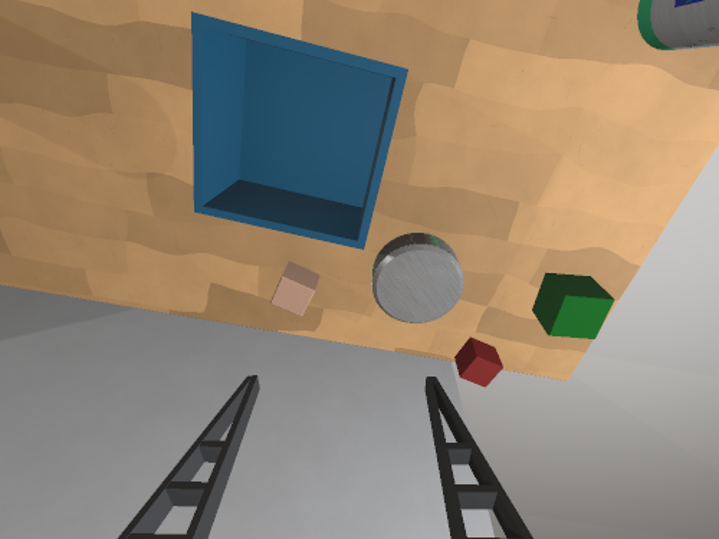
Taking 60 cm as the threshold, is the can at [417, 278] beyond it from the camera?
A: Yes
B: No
B
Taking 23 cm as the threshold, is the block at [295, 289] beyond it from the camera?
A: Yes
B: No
A
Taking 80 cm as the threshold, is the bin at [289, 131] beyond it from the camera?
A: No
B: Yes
A
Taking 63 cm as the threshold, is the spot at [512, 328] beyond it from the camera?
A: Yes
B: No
B
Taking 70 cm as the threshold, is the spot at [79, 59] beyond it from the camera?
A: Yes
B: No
B
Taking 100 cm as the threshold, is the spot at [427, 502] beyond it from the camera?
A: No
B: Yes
A
